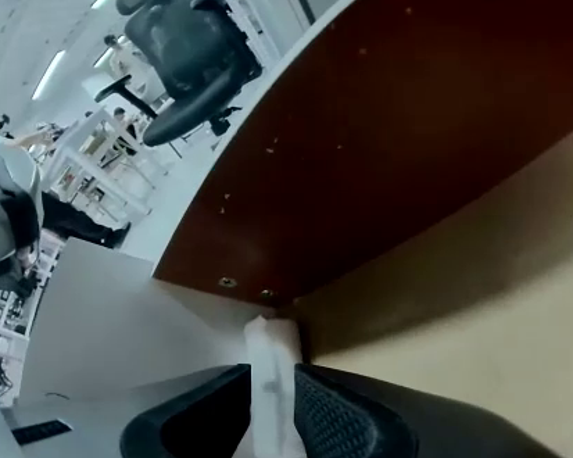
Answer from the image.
Operator: Which object lies further away from the lens, the surface at (373, 225) or the surface at (167, 231)?
[a] the surface at (373, 225)
[b] the surface at (167, 231)
Robot: b
Operator: What's the spatial distance between the surface at (434, 346) and the surface at (201, 346)?
[a] 5.1 inches
[b] 2.4 inches
Robot: a
Operator: Please tell me the depth of the surface at (434, 346) as seen from the camera.
[a] 2.9 inches
[b] 4.8 inches
[c] 1.0 inches
[d] 1.7 inches
Robot: a
Operator: Is the surface at (323, 290) nearer the camera than the surface at (283, 242) is?
[a] No
[b] Yes
Robot: a
Operator: How far does the surface at (244, 344) lie from the point of view of this shot?
[a] 15.8 inches
[b] 5.1 inches
[c] 9.0 inches
Robot: b
Operator: From this vantage point, how far off is the surface at (201, 346)?
[a] 21.6 inches
[b] 9.8 inches
[c] 4.5 inches
[d] 2.0 inches
Robot: c
